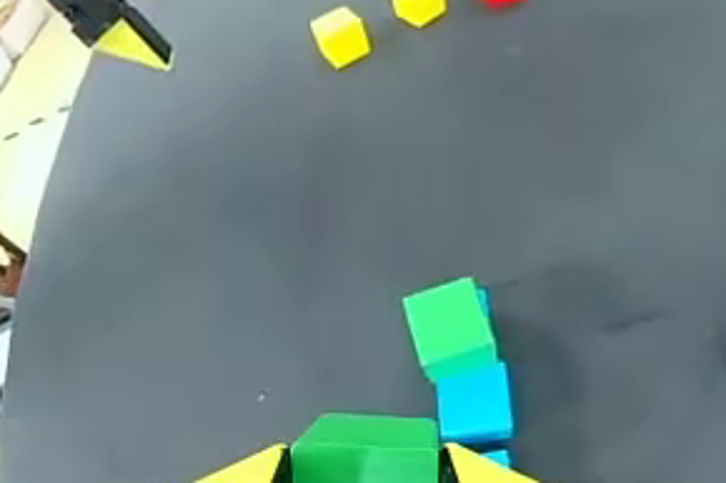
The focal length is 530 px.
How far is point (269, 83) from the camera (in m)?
0.392
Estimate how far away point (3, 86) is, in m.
2.103
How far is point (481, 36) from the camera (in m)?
0.363
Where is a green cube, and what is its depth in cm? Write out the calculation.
Pixel: (454, 341)
Edge pixels: (437, 288), (463, 372)
Size in pixels = √((463 - 437)² + (372 - 288)²) = 88 px
Real size ≈ 3.5 cm
Depth = focal length · real size / size in pixels = 530 · 3.5 / 88 = 21.1 cm
